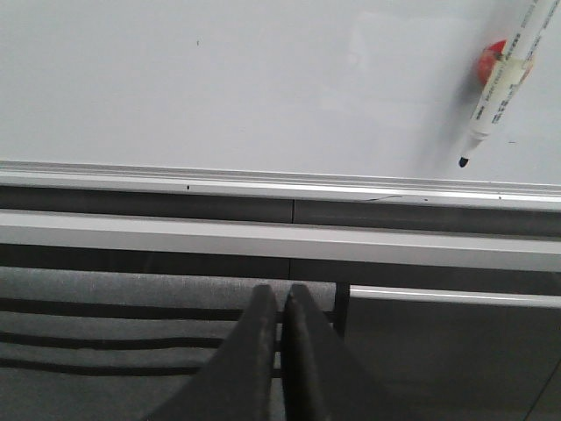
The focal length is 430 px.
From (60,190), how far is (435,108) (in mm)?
259

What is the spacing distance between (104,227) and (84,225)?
15 millimetres

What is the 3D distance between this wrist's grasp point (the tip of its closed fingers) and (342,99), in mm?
177

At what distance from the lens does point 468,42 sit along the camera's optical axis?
0.246 metres

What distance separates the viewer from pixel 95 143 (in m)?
0.285

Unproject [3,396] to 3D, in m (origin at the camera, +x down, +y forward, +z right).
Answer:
(0.203, 0.433, -0.276)

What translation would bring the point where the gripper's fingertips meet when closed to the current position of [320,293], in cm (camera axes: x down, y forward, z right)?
(4.9, 23.8, 3.3)

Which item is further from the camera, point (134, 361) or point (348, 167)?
point (134, 361)

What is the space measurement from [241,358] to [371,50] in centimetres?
21.2

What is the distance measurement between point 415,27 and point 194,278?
241mm

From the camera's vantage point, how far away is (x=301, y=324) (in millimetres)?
90

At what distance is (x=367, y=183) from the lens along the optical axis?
295 mm

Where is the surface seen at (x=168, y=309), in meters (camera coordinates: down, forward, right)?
(0.096, 0.359, -0.093)

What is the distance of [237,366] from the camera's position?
7.4 cm

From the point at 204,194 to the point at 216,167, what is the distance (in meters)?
0.021

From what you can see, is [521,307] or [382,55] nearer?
[382,55]

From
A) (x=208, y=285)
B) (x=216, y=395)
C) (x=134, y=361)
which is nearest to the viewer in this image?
(x=216, y=395)

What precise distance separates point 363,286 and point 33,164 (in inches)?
10.29

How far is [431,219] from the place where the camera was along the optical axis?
0.317 m

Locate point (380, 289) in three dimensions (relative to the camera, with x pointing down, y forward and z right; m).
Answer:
(0.079, 0.355, 0.082)

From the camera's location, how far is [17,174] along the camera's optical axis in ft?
0.974

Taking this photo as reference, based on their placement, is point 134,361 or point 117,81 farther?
point 134,361

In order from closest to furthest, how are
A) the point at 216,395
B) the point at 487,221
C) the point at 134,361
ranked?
1. the point at 216,395
2. the point at 487,221
3. the point at 134,361

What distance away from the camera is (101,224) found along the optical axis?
320 mm

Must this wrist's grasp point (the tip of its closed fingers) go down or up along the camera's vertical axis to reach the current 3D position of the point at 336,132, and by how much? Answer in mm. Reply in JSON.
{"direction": "up", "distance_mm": 71}

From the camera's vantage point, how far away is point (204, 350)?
1.259 feet

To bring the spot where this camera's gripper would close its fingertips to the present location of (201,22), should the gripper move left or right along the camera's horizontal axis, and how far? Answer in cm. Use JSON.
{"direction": "left", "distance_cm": 4.4}
